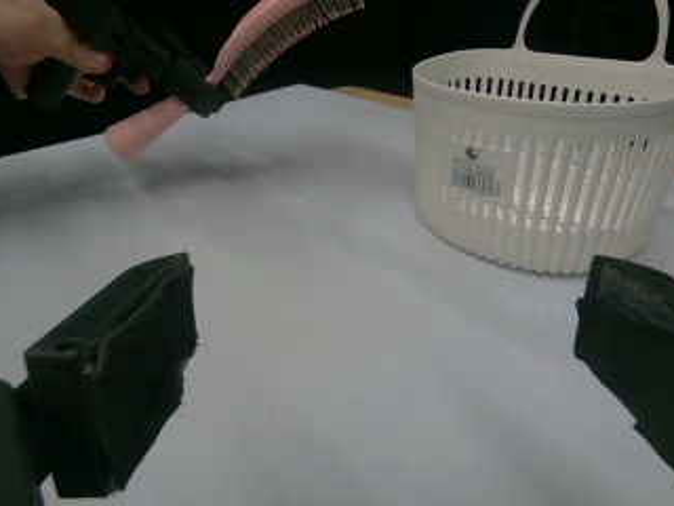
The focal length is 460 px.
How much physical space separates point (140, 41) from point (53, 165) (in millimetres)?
243

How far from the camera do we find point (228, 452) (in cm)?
18.4

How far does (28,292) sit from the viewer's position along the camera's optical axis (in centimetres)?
29.0

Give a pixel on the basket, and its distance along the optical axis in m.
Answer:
(561, 159), 0.226 m

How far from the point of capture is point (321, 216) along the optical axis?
0.35 m

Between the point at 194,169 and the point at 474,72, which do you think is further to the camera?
the point at 194,169

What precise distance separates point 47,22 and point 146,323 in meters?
0.34

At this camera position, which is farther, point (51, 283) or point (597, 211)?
point (51, 283)

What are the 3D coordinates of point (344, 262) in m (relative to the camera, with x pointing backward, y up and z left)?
(-0.293, -0.006, -0.005)

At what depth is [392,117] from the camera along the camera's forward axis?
0.55 metres

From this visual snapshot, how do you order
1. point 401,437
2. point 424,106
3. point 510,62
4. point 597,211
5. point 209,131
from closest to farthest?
1. point 401,437
2. point 597,211
3. point 424,106
4. point 510,62
5. point 209,131

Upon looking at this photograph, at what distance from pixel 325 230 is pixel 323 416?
0.519ft

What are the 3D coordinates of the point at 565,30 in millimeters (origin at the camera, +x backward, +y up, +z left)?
(-1826, 895, -920)

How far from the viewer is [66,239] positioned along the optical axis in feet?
1.13

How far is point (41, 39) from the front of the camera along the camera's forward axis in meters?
0.31

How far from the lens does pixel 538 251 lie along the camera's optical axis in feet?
0.85

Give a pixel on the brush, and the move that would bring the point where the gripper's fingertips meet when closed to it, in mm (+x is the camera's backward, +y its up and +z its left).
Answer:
[262, 36], offset (-205, 157, 61)

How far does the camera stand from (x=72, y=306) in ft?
0.89

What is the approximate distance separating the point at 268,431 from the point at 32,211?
1.058 feet
